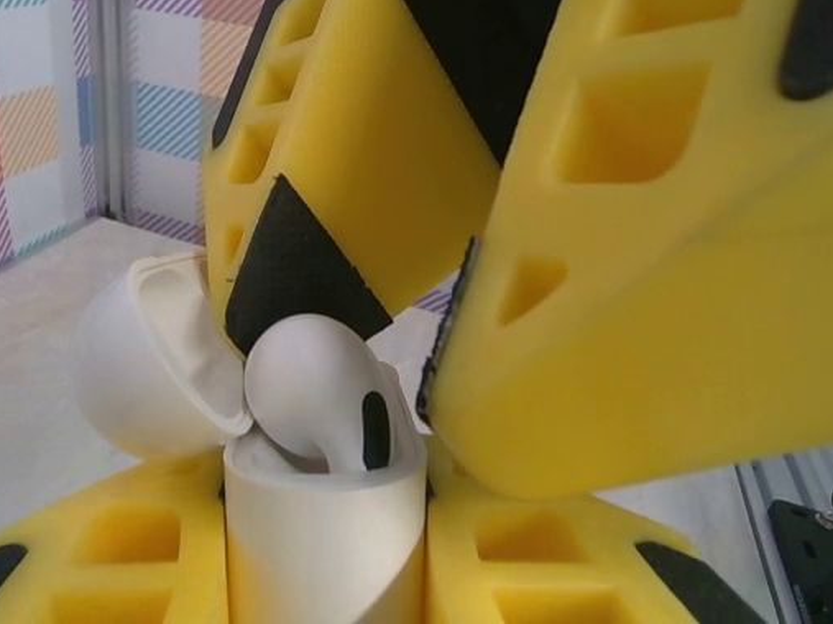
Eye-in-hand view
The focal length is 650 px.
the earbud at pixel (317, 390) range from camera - 2.6 in
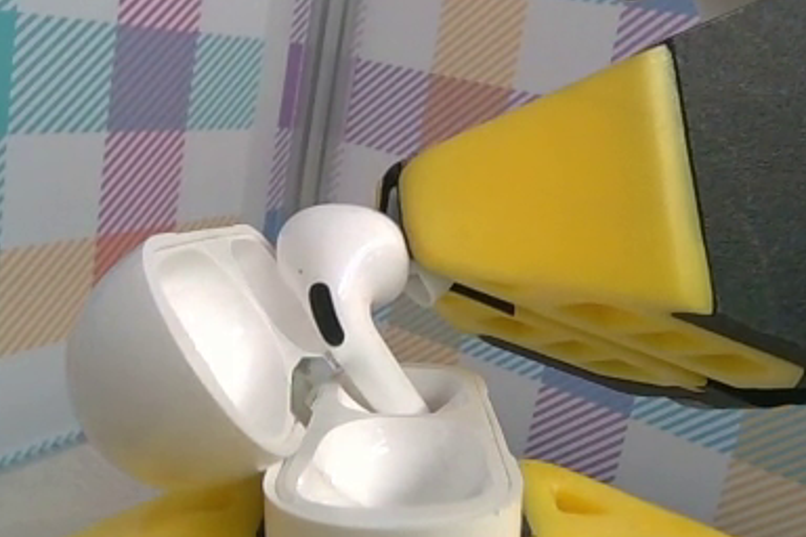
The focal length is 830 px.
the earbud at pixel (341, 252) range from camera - 3.7 in
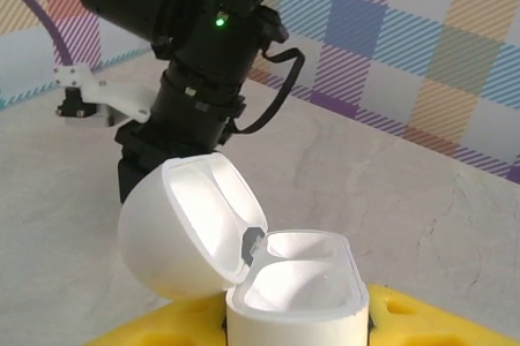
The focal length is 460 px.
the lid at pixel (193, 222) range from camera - 2.8 in
